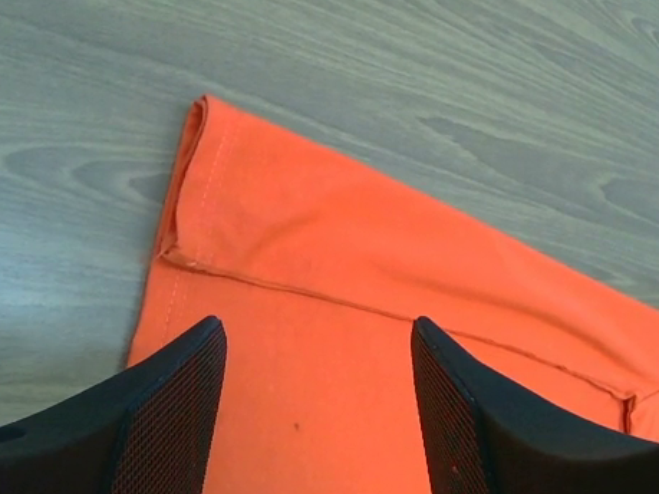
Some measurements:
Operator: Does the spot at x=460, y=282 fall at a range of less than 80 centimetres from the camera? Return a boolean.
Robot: True
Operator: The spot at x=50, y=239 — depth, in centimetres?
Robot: 23.7
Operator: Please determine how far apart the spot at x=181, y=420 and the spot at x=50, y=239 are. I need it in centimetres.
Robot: 16.0
